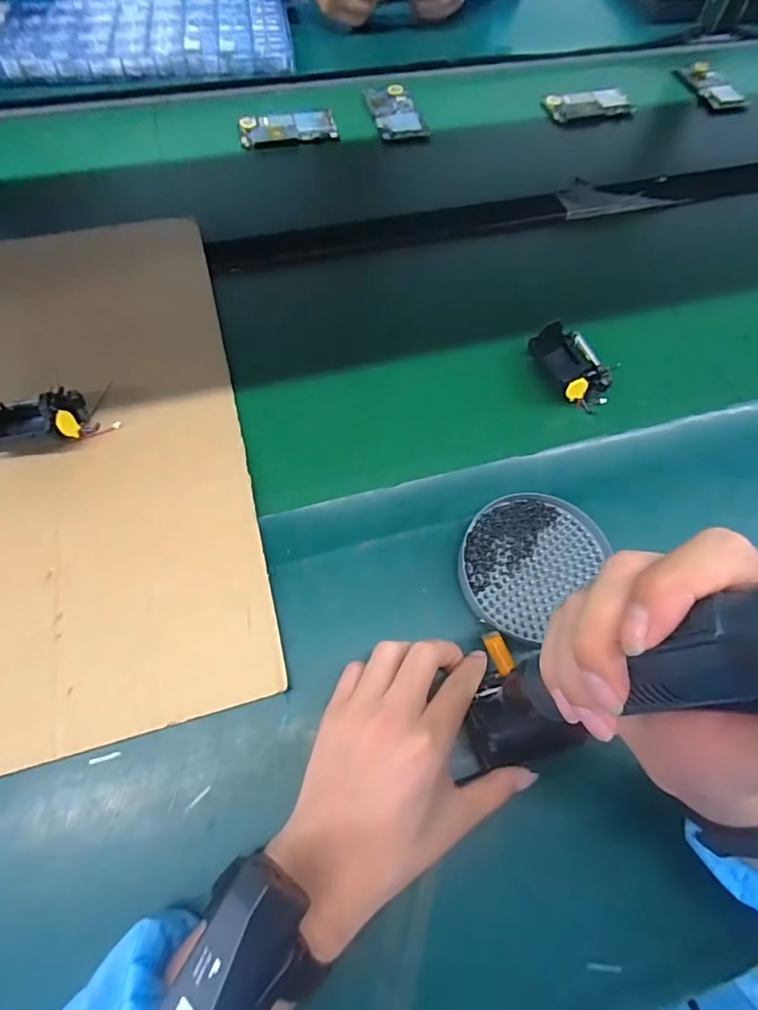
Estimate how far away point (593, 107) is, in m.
0.701
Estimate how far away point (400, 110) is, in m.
0.669
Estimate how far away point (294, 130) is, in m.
0.643
